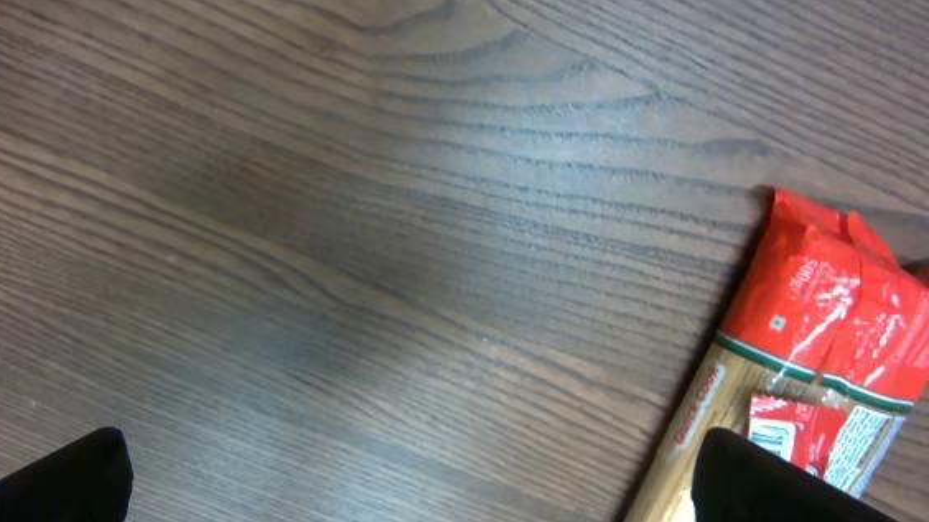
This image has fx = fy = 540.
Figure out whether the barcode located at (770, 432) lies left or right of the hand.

Right.

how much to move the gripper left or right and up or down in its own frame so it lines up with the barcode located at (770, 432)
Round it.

6 inches right and 3 inches down.

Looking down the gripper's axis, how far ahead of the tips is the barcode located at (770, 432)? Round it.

4 inches.

